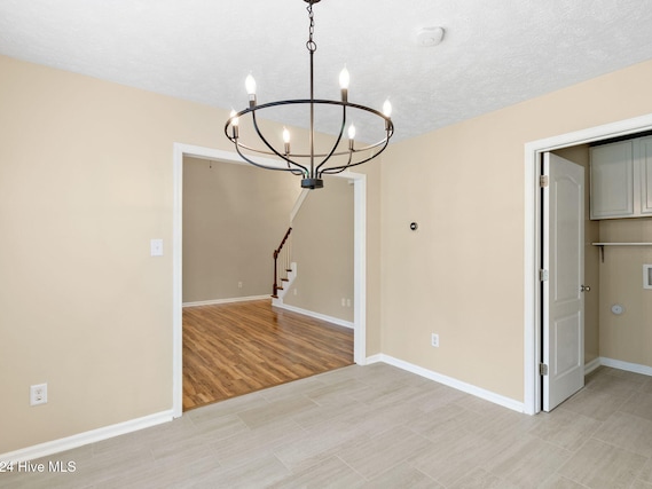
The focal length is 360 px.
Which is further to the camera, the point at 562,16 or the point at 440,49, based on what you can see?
the point at 440,49

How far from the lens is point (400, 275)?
3.92m

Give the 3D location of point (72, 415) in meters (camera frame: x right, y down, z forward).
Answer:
(-1.70, 1.15, 2.46)

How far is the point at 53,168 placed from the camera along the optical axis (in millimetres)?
2407

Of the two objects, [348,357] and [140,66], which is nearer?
[140,66]

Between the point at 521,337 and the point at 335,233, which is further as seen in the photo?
the point at 335,233

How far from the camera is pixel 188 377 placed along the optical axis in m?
3.67

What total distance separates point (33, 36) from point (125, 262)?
1436 millimetres

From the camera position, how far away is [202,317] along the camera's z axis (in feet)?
21.5

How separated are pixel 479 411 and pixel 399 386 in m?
0.76

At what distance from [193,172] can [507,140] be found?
6343mm

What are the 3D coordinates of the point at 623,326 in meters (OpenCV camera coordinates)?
(3.23, 0.89, 3.74)

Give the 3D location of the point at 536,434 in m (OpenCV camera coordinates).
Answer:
(1.51, 1.36, 2.49)

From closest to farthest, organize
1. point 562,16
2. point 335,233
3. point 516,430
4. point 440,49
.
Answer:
point 562,16, point 440,49, point 516,430, point 335,233

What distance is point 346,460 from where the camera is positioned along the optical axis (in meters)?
2.26

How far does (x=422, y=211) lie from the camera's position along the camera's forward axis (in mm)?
3668

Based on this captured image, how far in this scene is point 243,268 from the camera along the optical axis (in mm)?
8236

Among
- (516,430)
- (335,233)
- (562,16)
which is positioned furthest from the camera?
(335,233)

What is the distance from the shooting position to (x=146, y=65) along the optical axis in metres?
2.34

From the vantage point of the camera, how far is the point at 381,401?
3.09 metres

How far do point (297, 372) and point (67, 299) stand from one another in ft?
7.21

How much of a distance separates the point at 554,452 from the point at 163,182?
334 cm

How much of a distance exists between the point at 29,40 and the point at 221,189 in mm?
5909
